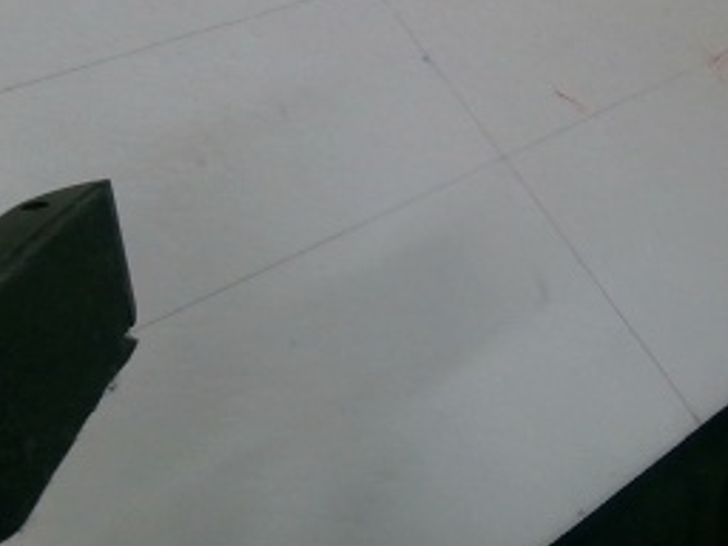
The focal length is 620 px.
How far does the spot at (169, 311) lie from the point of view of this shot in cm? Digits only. 17.9
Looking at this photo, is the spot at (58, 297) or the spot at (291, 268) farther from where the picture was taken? spot at (291, 268)
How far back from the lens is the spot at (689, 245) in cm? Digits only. 21.2
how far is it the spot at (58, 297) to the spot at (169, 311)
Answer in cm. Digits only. 10.9
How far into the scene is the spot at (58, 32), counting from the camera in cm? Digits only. 21.3
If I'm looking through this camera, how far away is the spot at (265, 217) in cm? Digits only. 19.5
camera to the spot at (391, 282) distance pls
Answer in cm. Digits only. 19.2
